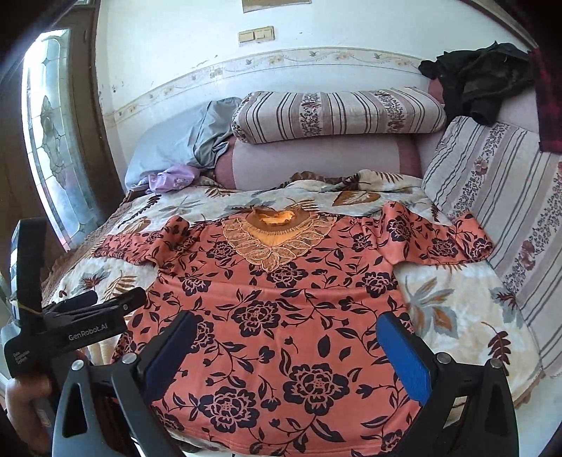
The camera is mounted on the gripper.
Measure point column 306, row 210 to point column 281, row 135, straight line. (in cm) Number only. 29.7
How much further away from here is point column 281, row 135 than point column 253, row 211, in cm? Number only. 10.7
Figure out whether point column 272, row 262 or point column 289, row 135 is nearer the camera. point column 272, row 262
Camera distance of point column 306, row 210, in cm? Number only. 57.7
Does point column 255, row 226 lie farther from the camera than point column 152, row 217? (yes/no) No
